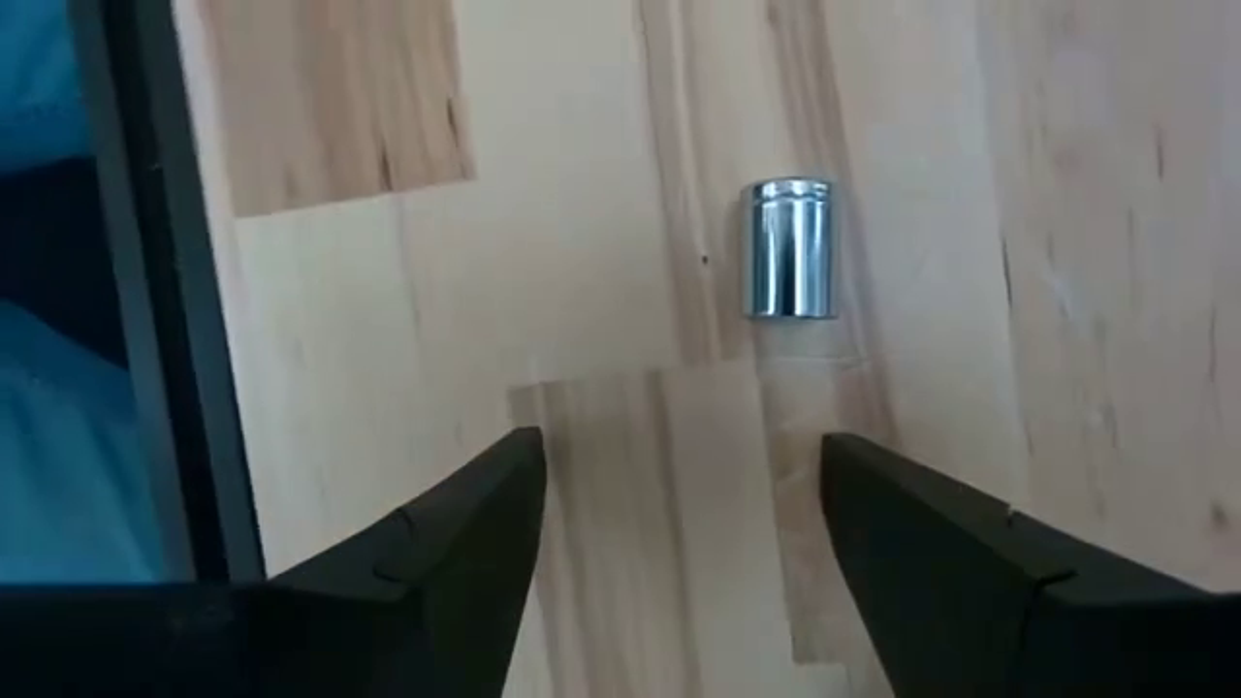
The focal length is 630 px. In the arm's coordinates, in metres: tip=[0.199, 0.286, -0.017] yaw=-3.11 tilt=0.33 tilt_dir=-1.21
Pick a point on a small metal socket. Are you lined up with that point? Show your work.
Small metal socket: pixel (794, 247)
Going straight down, the gripper lands at: (689, 458)
Offset right in the picture ≈ 0.015 m
Offset up in the picture ≈ 0.035 m
Picture right, in the arm's axes = (cos(yaw), sin(yaw)) = (cos(-3.11), sin(-3.11)) = (-1.000, -0.032)
Picture up, in the arm's axes = (-sin(yaw), cos(yaw)) = (0.032, -1.000)
Move = offset right × picture right + offset up × picture up = 0.015 × (-1.000, -0.032) + 0.035 × (0.032, -1.000) = (-0.014, -0.035) m
Target = tip + move = (0.199, 0.286) + (-0.014, -0.035) = (0.185, 0.251) m
Distance to move = √((-0.014)² + (-0.035)²) = 0.038 m
Lined up (within 0.02 m)? 0.038 ≥ 0.02, so no
